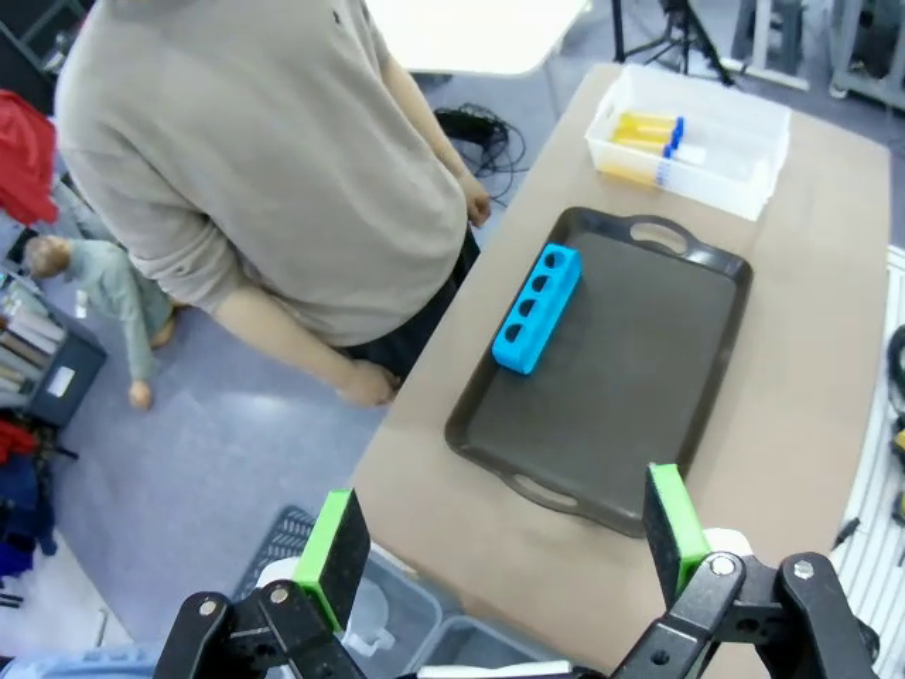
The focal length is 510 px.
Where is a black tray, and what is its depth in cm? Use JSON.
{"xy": [637, 384], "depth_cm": 60.8}
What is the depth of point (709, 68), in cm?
183.7
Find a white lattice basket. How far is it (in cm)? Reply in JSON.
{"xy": [693, 186], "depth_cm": 66.5}
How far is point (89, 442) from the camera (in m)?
2.12
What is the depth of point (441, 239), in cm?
76.8
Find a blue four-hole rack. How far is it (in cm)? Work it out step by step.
Position in the image: (538, 306)
Edge pixels: (507, 368), (570, 247)
Apparent span = sqrt((570 - 507)^2 + (368 - 247)^2) = 136 px
True span ≈ 17.7 cm
Distance = focal length * true span / apparent span = 510 * 17.7 / 136 = 66.4 cm
